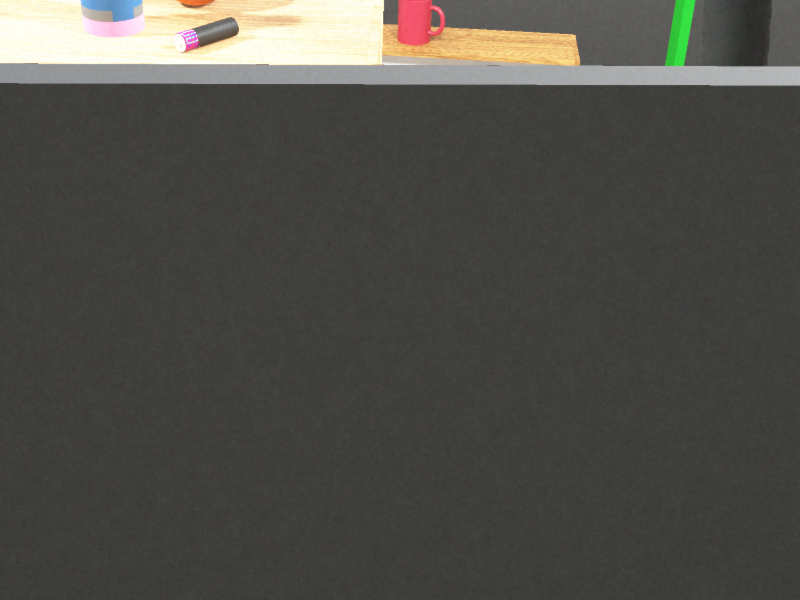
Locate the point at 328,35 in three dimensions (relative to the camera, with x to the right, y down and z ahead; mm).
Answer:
(-69, -256, 1114)

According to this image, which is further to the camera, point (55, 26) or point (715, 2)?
point (55, 26)

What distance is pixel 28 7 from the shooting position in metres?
1.151

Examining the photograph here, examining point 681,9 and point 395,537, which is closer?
point 395,537

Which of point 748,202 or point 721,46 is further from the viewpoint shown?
point 721,46

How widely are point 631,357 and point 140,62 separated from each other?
668 millimetres

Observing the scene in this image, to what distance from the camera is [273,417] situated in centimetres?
51.6

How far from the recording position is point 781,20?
4.119 metres

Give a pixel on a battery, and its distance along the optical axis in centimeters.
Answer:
(206, 34), 106.7 centimeters

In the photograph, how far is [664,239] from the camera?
481mm

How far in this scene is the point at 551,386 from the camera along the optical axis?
0.519 m

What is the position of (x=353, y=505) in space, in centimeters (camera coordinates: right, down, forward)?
(-2.2, 9.8, 54.8)

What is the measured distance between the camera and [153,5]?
1.169m

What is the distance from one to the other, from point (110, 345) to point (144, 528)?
0.106 meters

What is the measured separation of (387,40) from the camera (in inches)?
98.84

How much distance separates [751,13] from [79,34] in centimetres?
61.2

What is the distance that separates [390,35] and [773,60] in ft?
5.799

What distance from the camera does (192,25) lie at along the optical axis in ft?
3.687
